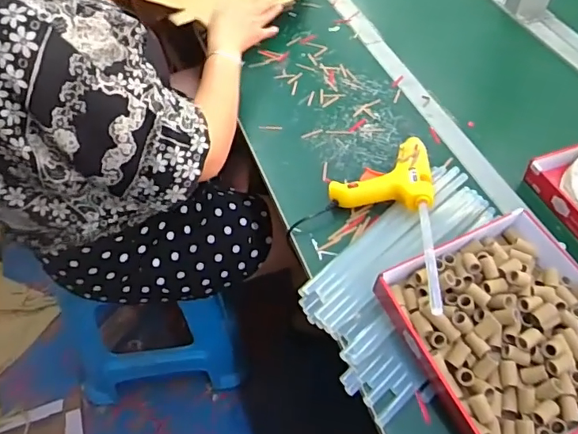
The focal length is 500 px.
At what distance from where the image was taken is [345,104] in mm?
859

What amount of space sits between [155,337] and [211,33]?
85.7 cm

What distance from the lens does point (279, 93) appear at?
2.890 ft

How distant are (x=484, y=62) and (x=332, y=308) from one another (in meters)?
0.791

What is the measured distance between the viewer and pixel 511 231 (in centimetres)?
64.9

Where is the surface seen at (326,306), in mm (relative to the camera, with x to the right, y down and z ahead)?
(47, 109, 615)

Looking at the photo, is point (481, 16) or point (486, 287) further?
point (481, 16)

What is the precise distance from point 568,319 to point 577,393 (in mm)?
79

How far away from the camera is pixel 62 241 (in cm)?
74.8

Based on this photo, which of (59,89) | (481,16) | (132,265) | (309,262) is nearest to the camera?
(59,89)

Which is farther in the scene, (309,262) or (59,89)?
(309,262)

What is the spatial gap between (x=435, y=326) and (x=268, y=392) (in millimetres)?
738

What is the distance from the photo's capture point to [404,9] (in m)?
1.316

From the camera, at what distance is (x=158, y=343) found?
135.7 centimetres

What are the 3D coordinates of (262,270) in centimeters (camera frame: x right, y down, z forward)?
(-4.8, 9.7, 91.6)

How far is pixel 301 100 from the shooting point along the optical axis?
34.09 inches

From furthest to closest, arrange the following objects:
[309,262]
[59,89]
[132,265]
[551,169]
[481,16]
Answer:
[481,16] > [132,265] > [551,169] > [309,262] > [59,89]

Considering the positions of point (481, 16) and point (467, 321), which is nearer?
point (467, 321)

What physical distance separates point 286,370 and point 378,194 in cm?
62.1

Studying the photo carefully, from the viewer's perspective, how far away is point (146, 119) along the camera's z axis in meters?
0.587

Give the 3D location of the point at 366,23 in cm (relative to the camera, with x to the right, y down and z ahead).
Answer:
(16.0, -39.6, 100.5)

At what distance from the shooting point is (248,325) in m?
1.253

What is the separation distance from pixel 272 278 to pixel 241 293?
0.403 ft
